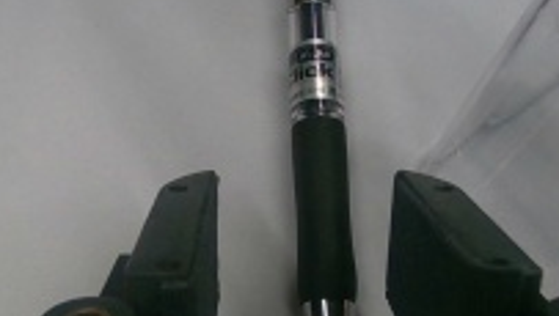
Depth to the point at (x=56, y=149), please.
13.1 centimetres.
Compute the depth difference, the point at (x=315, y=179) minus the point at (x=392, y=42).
-2.8 centimetres.
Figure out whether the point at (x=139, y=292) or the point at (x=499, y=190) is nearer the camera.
The point at (x=139, y=292).
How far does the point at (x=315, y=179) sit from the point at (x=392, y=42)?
4.8 centimetres.
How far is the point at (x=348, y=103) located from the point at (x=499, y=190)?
3.9 centimetres.
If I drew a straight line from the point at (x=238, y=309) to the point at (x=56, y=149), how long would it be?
5.4 centimetres.
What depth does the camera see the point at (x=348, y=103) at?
14.3 centimetres.
